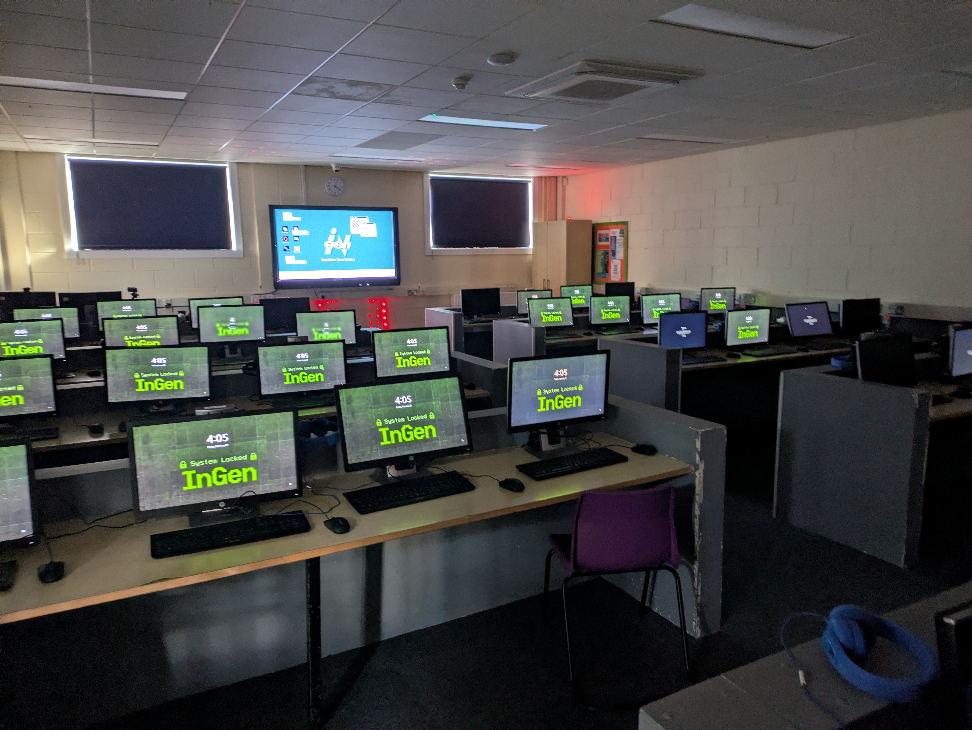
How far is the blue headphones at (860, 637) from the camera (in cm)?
119.9
